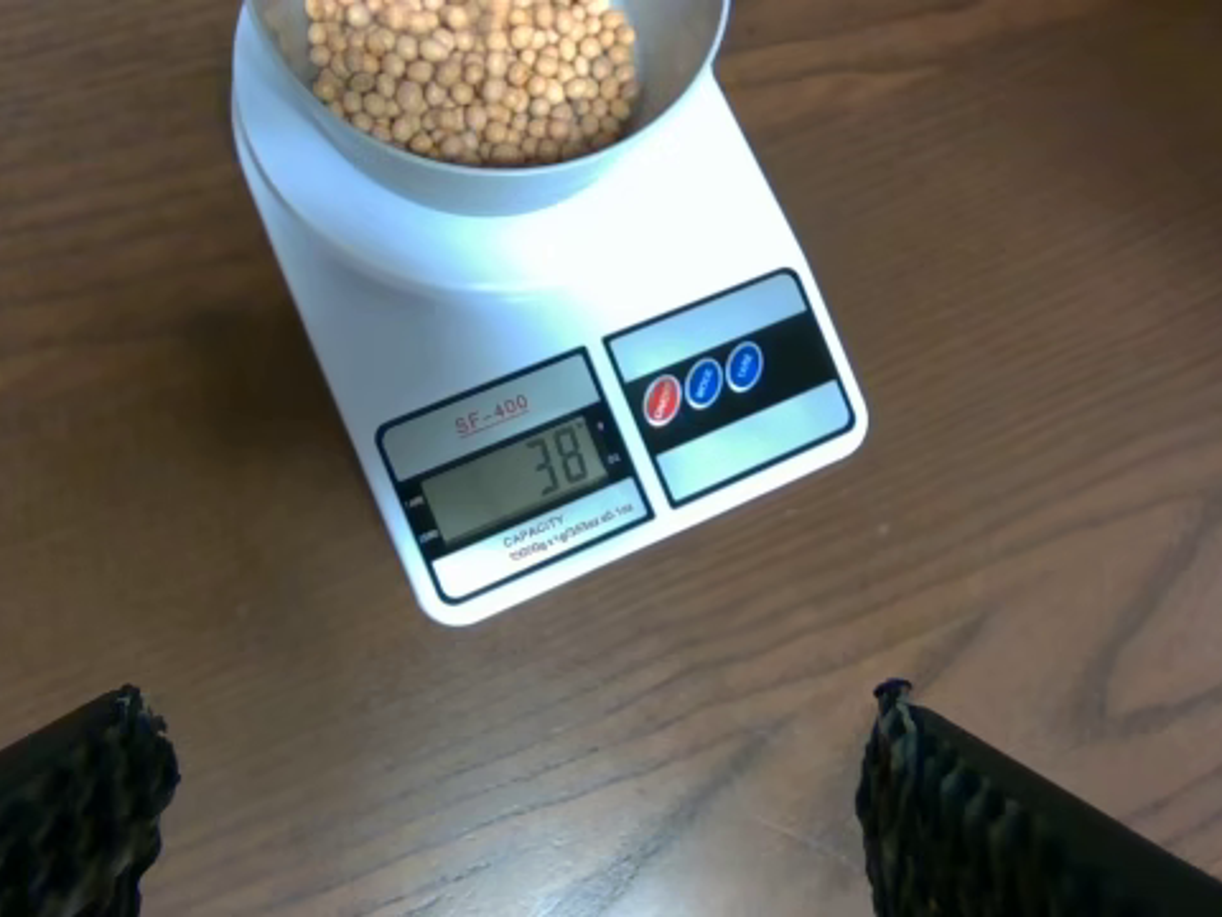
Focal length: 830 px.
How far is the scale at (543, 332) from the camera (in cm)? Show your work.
Physical size ≈ 15.1 cm
Edge pixels: (307, 329), (763, 174)
Size in the image = √((763 - 307)² + (329 - 174)²) = 482 px
Depth = focal length × physical size / size in the image = 830 × 15.1 / 482 = 26.0 cm
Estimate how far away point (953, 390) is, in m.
0.28
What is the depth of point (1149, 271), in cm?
30.2
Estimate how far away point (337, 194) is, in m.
0.23
